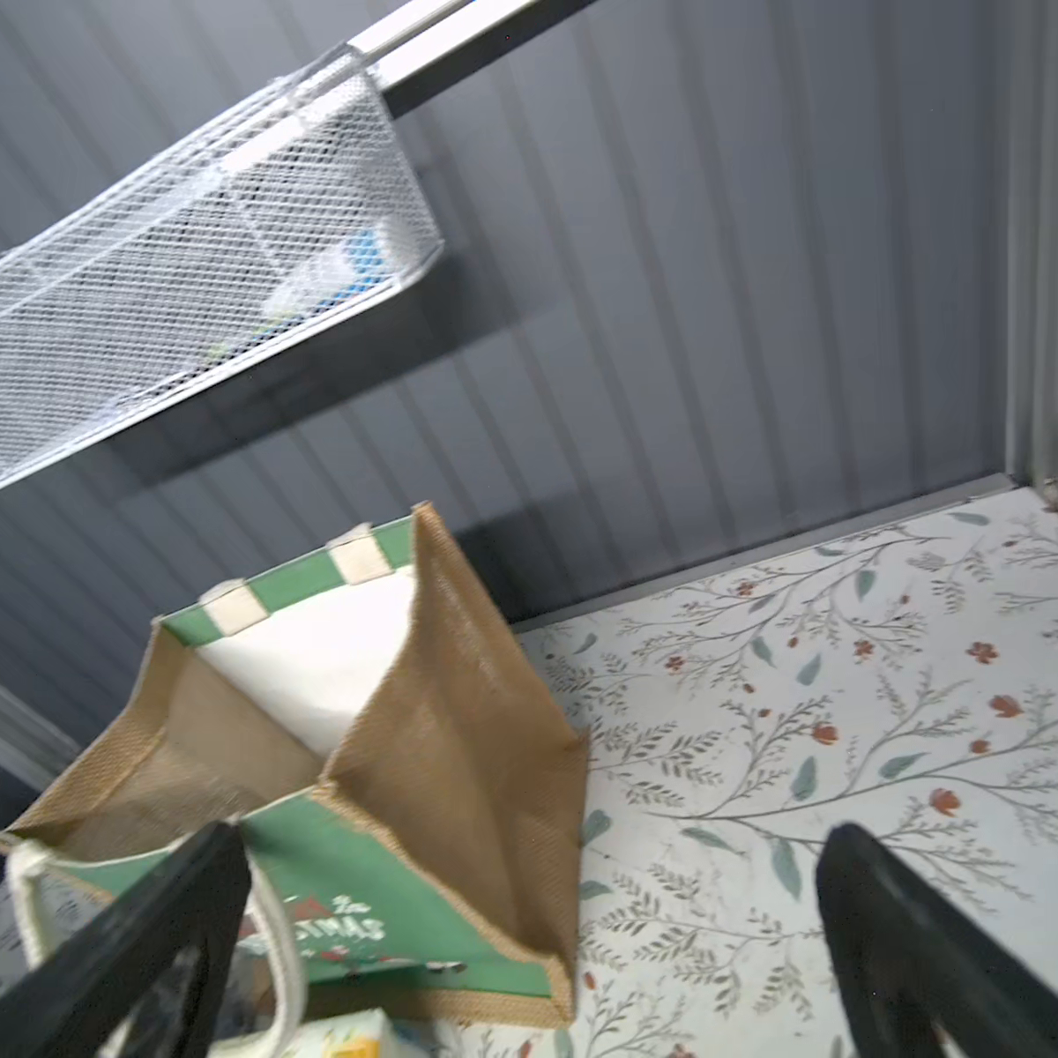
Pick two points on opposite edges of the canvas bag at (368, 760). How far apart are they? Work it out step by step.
Physical size ≈ 32.6 cm
Edges: (149, 645), (578, 870)
Size in the image = √((578 - 149)² + (870 - 645)²) = 484 px
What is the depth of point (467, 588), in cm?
36.8
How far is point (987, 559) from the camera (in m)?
0.456
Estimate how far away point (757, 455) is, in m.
0.518
